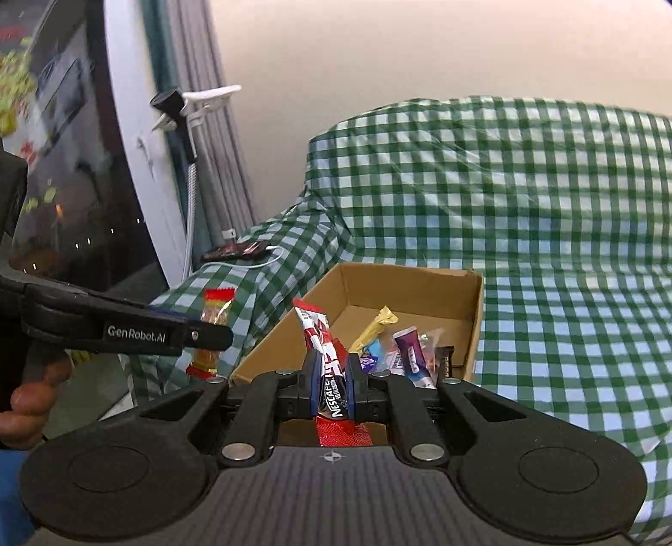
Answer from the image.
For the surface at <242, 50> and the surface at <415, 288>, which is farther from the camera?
The surface at <242, 50>

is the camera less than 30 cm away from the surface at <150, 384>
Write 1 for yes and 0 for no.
0

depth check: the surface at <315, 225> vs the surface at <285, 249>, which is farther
The surface at <315, 225>

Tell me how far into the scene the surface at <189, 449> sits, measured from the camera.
5.2 cm

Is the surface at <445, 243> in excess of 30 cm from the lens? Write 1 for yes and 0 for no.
1

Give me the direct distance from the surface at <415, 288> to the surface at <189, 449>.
57.1 cm

